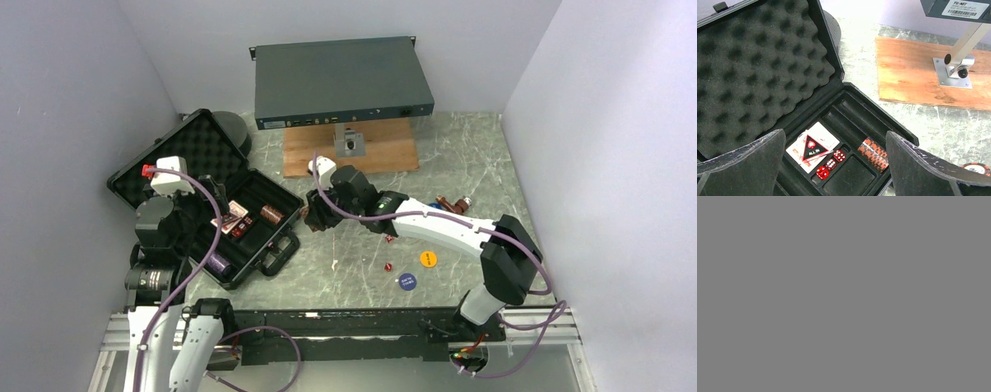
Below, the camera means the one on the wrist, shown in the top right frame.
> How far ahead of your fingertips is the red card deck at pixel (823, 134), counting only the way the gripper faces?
148mm
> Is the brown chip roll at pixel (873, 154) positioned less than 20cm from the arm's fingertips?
nope
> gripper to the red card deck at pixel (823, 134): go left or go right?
left
